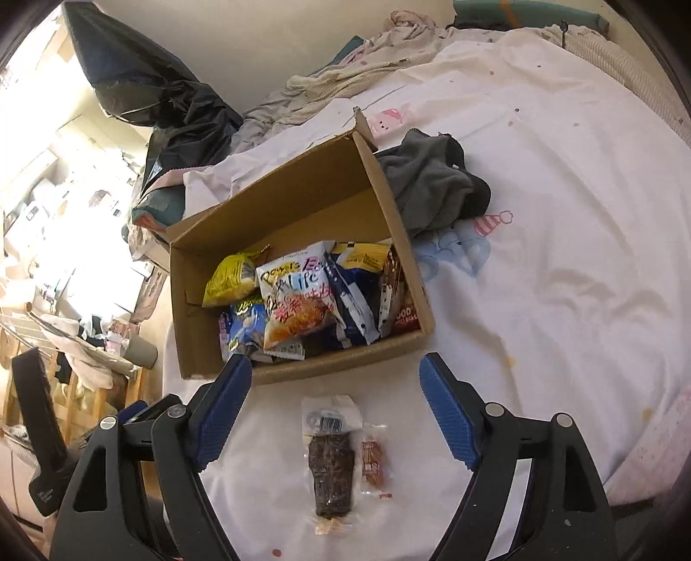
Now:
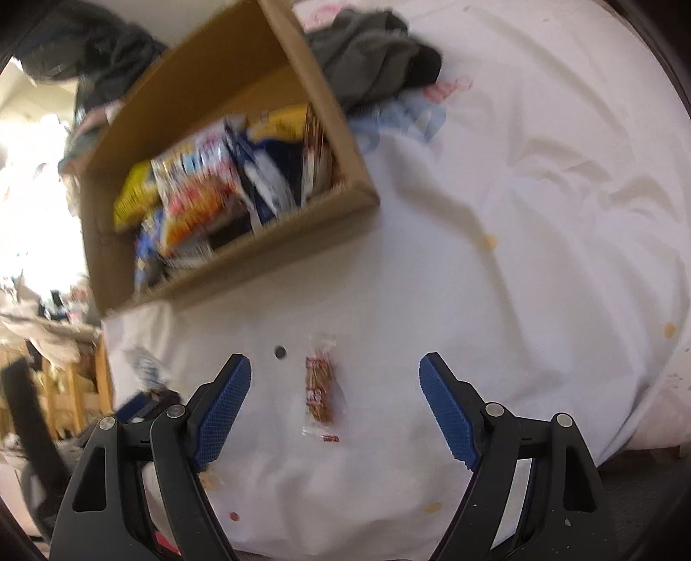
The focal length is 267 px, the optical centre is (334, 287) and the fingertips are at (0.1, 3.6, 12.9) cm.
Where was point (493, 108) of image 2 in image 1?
[527, 241]
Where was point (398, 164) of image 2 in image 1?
[451, 296]
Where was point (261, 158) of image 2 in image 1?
[352, 287]
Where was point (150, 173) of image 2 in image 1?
[246, 270]
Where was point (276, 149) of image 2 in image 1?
[362, 278]
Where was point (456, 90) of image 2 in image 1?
[500, 224]
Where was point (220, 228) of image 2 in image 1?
[312, 332]
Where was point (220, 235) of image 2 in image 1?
[310, 337]
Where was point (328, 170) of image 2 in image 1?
[400, 299]
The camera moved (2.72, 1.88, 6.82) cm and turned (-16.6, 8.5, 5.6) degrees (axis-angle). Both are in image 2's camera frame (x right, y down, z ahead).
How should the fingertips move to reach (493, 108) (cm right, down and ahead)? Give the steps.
Match in image 1: (527, 241)
Lens distortion: too large to triangulate
Estimated depth ≈ 15.6 cm
Right of the camera ≈ 13.4 cm
Down from the camera ≈ -15.0 cm
Offset = (right, down, depth) - fingertips = (13.4, -15.0, 15.6) - (0.1, 3.6, 12.9) = (13.3, -18.6, 2.7) cm
Between the fingers? no
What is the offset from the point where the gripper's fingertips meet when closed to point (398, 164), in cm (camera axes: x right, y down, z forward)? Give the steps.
Match in image 1: (451, 296)
Lens distortion: too large to triangulate
Estimated depth ≈ 18.9 cm
Right of the camera ≈ 5.0 cm
Down from the camera ≈ -9.6 cm
Offset = (right, down, depth) - fingertips = (5.0, -9.6, 18.9) - (0.1, 3.6, 12.9) = (4.9, -13.2, 6.0) cm
Between the fingers? no
